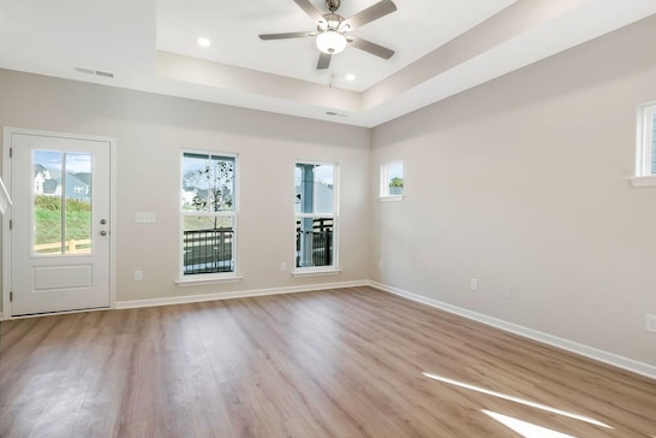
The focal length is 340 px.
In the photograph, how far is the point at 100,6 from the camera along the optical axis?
2.70 metres

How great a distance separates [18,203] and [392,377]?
446cm

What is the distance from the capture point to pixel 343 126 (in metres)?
5.79

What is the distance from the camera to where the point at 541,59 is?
332 cm

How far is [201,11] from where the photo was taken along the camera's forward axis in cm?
315

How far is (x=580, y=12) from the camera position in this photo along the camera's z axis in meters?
2.56

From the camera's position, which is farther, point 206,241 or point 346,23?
point 206,241

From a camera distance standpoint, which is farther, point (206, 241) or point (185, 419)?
point (206, 241)

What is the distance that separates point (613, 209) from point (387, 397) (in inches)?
96.2

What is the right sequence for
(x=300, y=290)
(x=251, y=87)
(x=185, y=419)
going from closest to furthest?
(x=185, y=419), (x=251, y=87), (x=300, y=290)

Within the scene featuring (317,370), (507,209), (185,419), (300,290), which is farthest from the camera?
(300,290)

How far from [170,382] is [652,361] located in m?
3.65

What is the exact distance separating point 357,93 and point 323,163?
4.06 ft

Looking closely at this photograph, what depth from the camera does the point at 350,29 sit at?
2.87 metres

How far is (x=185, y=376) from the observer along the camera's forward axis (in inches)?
100

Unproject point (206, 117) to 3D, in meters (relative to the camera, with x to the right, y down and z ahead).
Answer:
(-1.71, -1.43, 4.80)

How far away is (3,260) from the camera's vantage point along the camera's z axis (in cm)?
389

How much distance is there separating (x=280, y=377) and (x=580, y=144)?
3.28 meters

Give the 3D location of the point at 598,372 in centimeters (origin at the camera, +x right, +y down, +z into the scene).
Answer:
(216, 122, 262)

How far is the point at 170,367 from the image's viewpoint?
2.68m

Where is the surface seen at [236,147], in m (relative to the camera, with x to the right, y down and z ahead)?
(-1.34, -1.05, 4.98)

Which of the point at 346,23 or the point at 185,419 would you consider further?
the point at 346,23

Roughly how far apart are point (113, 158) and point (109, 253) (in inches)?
47.1
